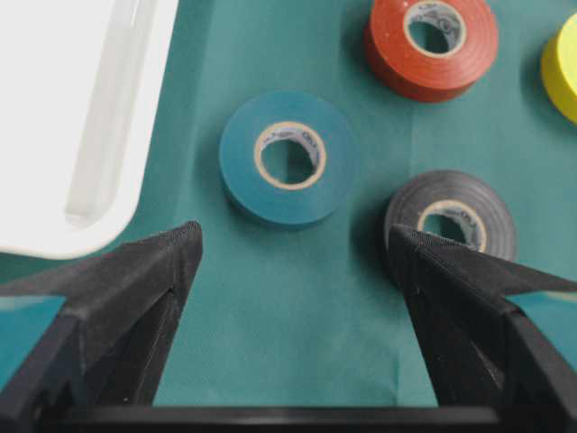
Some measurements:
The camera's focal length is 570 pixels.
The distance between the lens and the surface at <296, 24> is 331 millimeters.
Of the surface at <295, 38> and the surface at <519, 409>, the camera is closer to the surface at <519, 409>.
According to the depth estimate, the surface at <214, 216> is 295 millimeters from the camera.
